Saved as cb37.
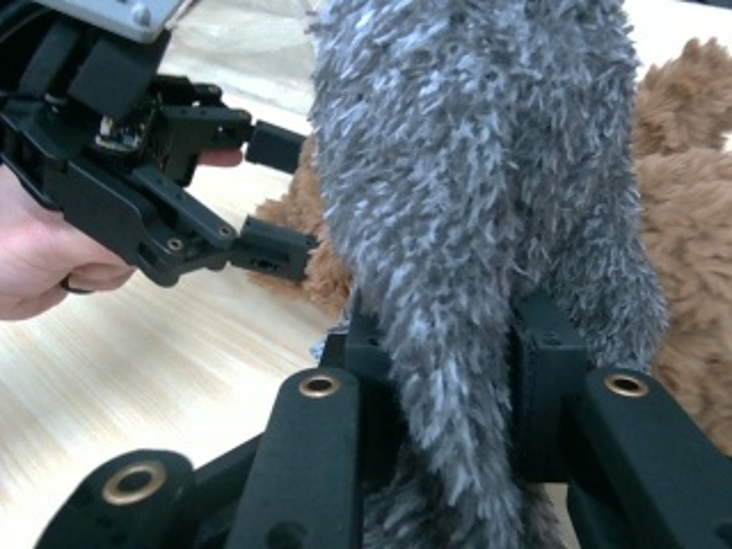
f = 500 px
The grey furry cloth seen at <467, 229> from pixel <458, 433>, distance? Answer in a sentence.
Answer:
The grey furry cloth seen at <467, 229> and pixel <458, 433> sit about 0.030 m from each other.
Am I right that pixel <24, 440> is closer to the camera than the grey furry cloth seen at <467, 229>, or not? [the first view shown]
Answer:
Nope.
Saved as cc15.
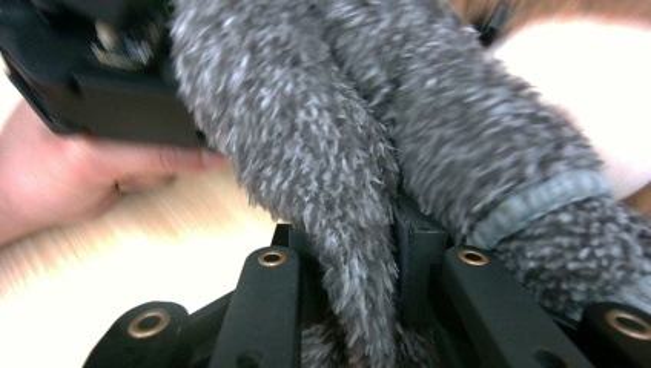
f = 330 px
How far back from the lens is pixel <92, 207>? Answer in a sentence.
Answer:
From the viewpoint of this photo, pixel <92, 207> is 0.165 m away.
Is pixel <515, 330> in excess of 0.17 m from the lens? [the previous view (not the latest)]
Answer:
Nope.
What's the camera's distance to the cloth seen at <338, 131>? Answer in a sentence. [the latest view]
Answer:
Relative to the camera, the cloth seen at <338, 131> sits at a depth of 0.080 m.
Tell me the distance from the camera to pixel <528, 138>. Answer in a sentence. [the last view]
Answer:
From where the picture was taken, pixel <528, 138> is about 0.083 m away.
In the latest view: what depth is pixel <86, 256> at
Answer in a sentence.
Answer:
The distance from the camera to pixel <86, 256> is 0.191 m.
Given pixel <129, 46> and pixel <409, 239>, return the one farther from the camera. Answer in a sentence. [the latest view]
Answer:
Of pixel <129, 46> and pixel <409, 239>, the one farther from the camera is pixel <129, 46>.
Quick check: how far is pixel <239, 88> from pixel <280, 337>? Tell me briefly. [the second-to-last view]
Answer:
Straight-line distance, pixel <239, 88> to pixel <280, 337>: 0.243 m.
